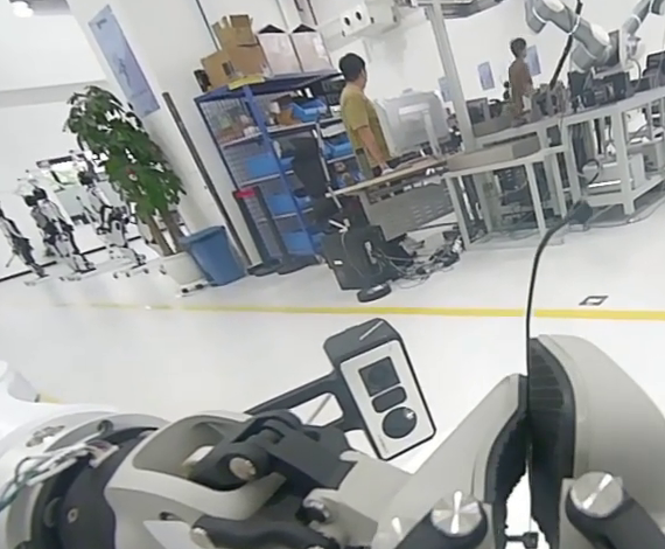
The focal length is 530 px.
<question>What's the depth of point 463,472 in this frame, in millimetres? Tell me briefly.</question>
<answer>Measured from the camera, point 463,472 is 90 millimetres away.</answer>
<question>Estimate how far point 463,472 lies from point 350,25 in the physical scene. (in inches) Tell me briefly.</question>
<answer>Point 463,472 lies at a distance from point 350,25 of about 279.8 inches.</answer>
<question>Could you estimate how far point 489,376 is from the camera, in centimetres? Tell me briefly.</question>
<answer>In camera coordinates, point 489,376 has a depth of 208.7 centimetres.</answer>
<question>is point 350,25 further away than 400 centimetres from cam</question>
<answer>yes</answer>
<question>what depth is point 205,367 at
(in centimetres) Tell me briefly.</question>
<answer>Point 205,367 lies at roughly 348.3 centimetres from the camera.</answer>
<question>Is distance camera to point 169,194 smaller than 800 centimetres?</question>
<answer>yes</answer>
